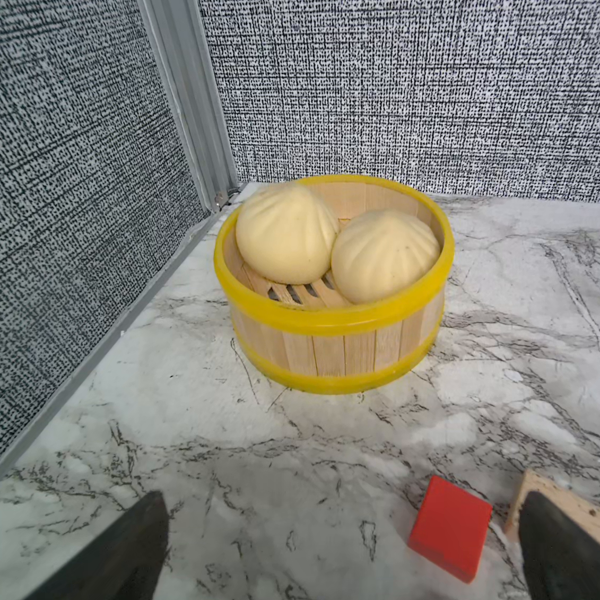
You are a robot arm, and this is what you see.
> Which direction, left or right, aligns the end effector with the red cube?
I'm going with right.
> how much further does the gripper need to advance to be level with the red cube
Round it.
Around 0.04 m to go.
